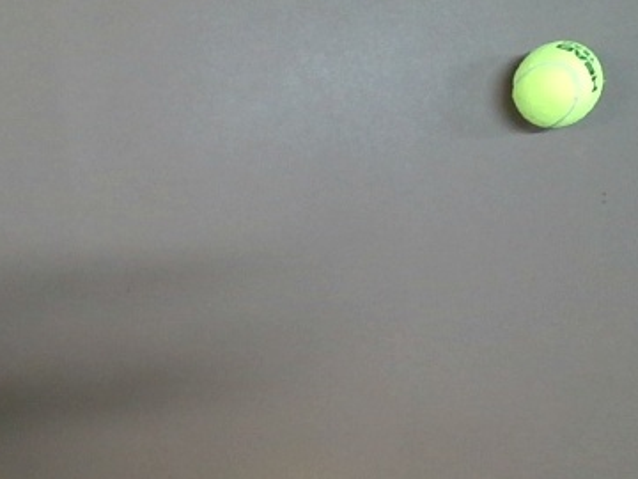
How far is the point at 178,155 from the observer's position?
1.969 ft

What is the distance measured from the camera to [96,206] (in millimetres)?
598

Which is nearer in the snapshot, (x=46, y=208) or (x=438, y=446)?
(x=46, y=208)

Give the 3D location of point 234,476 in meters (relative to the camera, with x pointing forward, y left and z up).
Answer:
(0.642, 0.081, -0.229)

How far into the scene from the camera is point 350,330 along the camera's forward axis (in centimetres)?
63.6

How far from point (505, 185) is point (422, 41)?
0.14 meters

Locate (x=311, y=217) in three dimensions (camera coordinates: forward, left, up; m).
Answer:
(0.619, 0.008, 0.019)

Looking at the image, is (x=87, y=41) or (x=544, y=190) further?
(x=544, y=190)

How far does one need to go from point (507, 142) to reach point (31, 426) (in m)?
0.51

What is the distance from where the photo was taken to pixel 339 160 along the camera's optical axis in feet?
2.02

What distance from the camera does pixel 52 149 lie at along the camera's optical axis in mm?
588

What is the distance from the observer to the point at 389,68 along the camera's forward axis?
0.61 meters

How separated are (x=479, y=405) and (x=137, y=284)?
1.113ft

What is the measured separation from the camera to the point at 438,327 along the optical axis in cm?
64.4

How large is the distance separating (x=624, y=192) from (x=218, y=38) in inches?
14.88

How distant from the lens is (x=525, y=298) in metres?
0.65

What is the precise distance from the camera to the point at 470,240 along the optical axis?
0.64m

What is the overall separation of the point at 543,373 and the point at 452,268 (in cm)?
13.4

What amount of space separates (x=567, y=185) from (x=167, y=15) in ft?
1.23

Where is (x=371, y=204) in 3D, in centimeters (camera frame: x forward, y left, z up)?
(62.4, -4.4, 2.9)
